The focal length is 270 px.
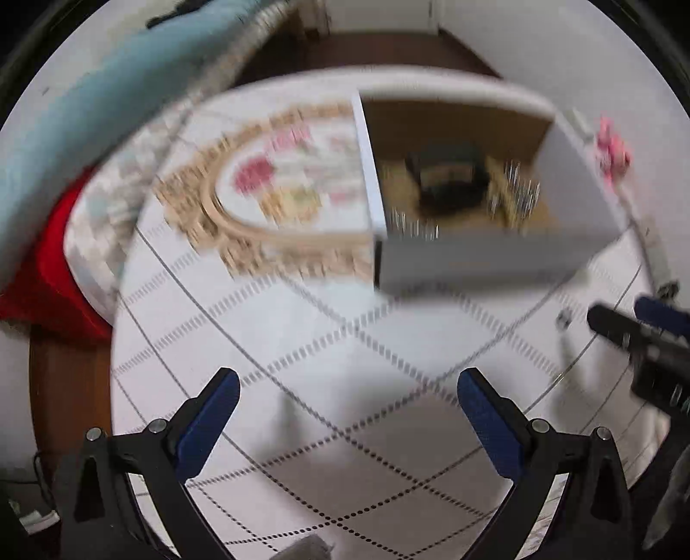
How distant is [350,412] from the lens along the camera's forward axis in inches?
6.01

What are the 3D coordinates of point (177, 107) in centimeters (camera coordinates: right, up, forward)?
(-28.5, 31.3, 29.4)

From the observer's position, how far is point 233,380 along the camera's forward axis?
0.105 meters

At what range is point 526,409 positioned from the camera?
140 millimetres

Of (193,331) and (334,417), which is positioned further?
(193,331)

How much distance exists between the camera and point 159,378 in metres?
0.166

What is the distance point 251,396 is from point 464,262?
0.157 m

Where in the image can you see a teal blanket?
(99,108)

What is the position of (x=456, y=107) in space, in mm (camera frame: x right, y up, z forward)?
(82, 138, 149)

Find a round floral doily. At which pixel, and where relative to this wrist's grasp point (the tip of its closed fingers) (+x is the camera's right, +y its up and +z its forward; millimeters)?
(276,194), offset (-59, 118, 77)

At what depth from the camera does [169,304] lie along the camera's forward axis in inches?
7.27

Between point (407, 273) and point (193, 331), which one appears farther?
point (193, 331)

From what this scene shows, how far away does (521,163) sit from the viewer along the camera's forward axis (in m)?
0.195

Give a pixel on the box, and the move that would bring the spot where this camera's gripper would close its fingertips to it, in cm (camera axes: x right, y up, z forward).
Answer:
(487, 263), offset (8.5, 5.2, 1.1)

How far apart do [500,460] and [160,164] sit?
0.455 m

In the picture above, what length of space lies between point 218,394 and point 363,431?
0.315 ft

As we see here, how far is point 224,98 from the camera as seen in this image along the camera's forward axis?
281 mm

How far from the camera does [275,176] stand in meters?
0.214

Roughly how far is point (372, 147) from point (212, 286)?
0.168 metres

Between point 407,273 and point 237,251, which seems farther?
point 237,251
